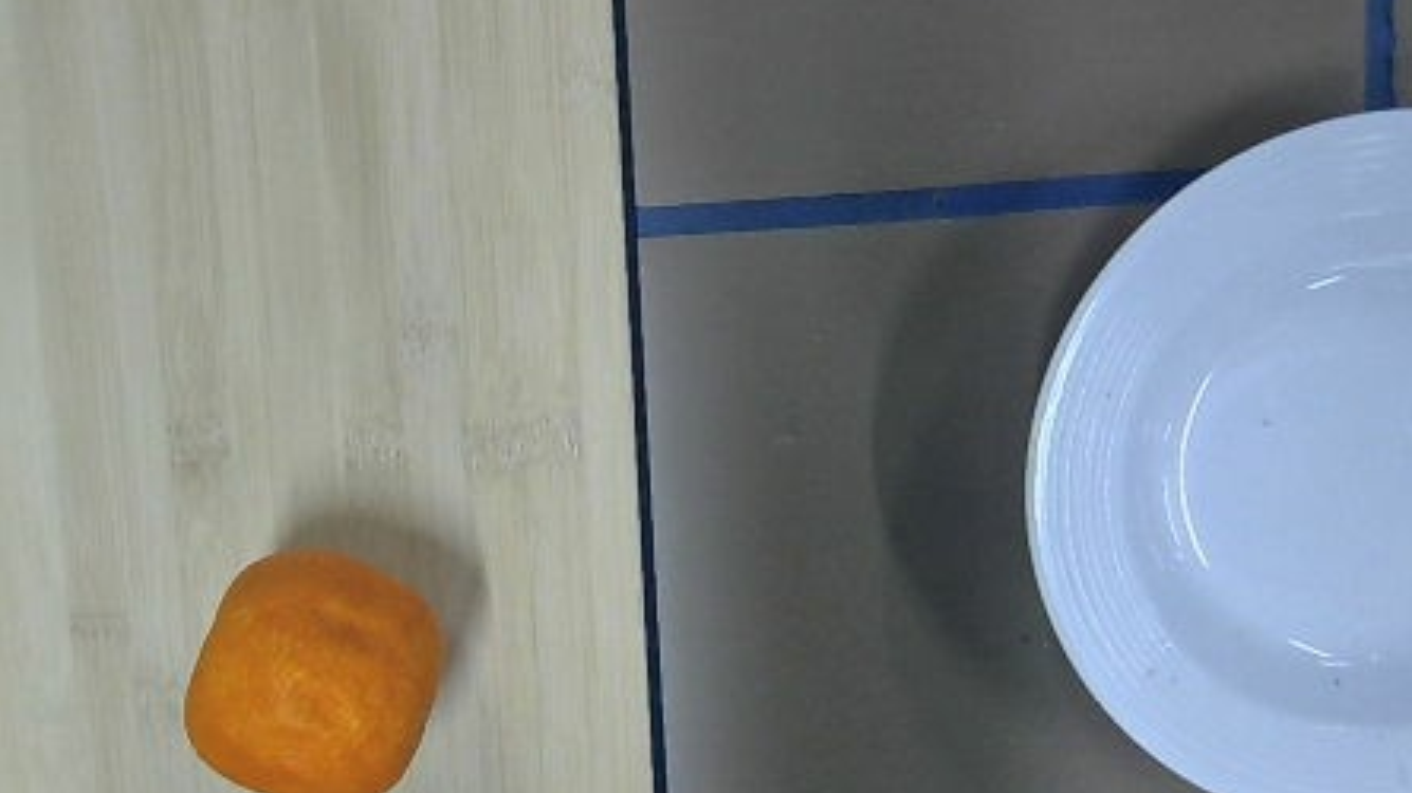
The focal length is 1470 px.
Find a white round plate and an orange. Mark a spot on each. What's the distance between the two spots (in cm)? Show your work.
White round plate: pixel (1324, 455), depth ~ 47.2 cm
Orange: pixel (318, 677), depth ~ 41.8 cm
Offset across the image ~ 31.8 cm
Depth offset = 47.2 - 41.8 = 5.4 cm
Straight-line distance = sqrt(offset across the image**2 + depth offset**2) = sqrt(31.8**2 + 5.4**2) = 32.3 cm
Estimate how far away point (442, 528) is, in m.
0.481
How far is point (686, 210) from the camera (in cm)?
46.9
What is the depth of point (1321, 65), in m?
0.459
